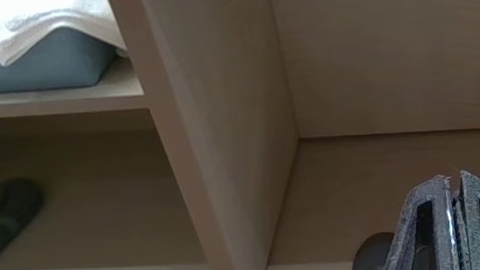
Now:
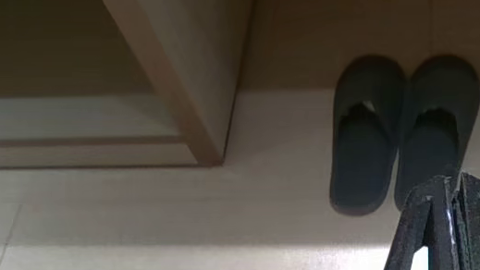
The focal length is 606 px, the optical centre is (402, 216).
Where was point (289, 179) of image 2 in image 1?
out of view
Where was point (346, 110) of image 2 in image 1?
out of view
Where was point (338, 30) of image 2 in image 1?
[356, 214]
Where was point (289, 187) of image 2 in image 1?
out of view
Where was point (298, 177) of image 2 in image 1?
out of view
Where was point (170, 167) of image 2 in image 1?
out of view
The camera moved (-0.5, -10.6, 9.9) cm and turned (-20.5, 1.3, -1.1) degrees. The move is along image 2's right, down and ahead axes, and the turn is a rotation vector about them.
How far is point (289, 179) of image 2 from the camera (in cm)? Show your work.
Match in image 1: out of view, so can't triangulate
Depth ≈ 85.2 cm
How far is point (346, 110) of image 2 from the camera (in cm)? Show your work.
Match in image 1: out of view, so can't triangulate
Depth ≈ 84.8 cm
